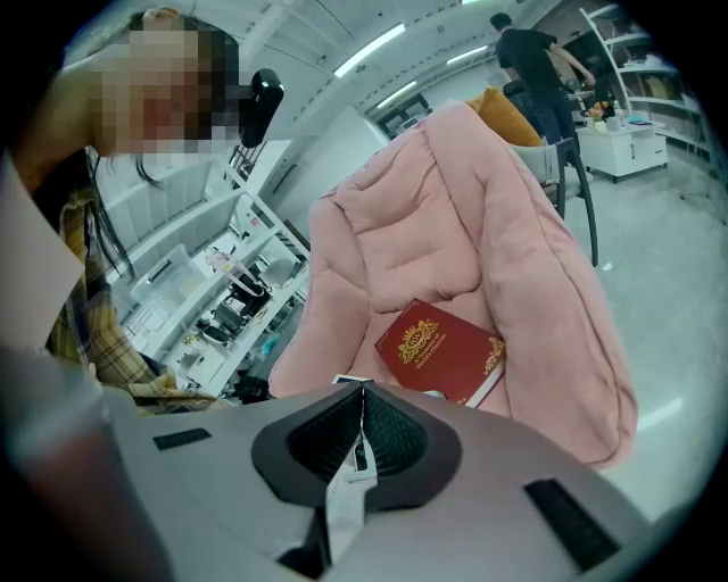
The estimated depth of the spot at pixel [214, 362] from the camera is 82.6 cm.
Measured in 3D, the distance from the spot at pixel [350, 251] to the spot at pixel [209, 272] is 95.9 cm.
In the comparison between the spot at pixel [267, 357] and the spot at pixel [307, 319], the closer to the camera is the spot at pixel [307, 319].
